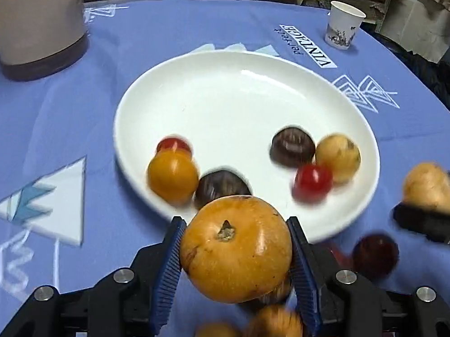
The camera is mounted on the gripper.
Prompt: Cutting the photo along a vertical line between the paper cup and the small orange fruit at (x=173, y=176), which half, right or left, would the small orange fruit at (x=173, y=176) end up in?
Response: left

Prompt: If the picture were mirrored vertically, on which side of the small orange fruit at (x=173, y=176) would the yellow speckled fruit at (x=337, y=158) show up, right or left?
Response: right

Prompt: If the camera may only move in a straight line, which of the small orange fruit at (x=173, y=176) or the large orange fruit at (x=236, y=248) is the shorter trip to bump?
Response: the large orange fruit

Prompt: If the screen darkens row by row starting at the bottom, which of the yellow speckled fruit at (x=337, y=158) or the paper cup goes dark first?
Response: the yellow speckled fruit

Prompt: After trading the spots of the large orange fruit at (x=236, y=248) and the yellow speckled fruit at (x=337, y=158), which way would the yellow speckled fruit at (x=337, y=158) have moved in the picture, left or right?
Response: left

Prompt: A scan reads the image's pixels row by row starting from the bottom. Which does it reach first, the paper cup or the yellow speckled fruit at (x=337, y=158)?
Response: the yellow speckled fruit

